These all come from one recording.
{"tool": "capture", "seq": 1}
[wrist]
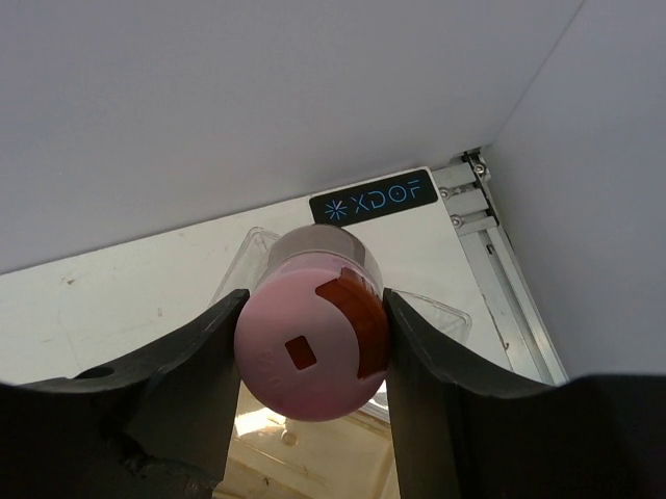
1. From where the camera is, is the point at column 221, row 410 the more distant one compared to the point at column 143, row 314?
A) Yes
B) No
B)
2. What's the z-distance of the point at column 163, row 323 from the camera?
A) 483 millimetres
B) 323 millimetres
B)
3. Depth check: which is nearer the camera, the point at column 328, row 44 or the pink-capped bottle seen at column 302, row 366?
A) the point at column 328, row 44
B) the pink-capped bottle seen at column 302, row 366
B)
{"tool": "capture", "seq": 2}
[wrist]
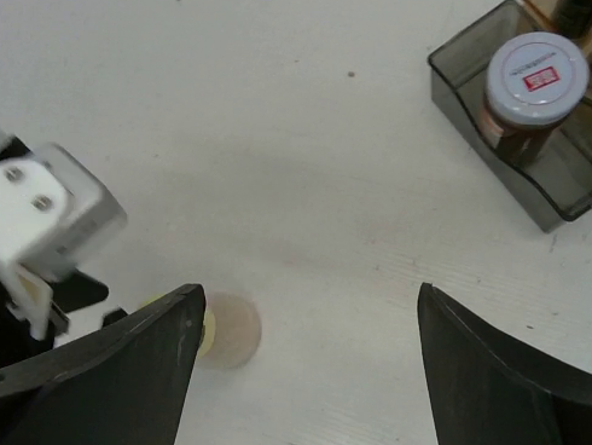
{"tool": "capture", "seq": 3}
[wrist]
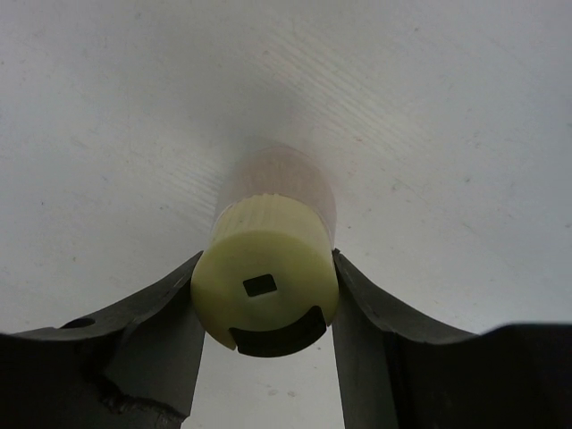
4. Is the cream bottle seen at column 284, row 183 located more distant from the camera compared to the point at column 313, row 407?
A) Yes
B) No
B)
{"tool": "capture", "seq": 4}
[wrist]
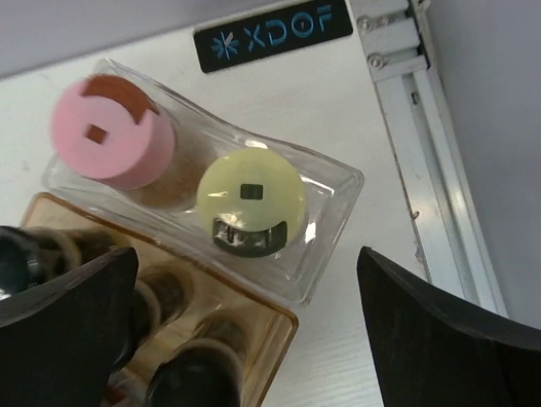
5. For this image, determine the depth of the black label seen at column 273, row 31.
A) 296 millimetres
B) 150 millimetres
A)
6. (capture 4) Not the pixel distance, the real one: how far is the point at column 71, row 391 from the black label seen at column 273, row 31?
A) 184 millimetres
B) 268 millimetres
B)
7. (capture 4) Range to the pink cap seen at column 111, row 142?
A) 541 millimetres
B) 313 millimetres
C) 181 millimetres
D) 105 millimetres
C)
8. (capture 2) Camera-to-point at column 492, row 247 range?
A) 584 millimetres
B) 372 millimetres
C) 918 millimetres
B)
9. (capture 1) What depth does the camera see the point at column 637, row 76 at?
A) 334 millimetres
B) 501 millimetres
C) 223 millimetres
C)
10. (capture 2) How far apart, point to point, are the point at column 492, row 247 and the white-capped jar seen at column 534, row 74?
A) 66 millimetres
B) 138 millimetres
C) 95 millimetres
B)
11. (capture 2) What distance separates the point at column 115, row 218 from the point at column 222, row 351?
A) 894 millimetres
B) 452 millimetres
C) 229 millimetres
C)
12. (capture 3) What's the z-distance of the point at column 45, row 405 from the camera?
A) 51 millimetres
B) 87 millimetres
A)
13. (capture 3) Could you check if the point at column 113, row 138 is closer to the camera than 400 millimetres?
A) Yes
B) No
A)
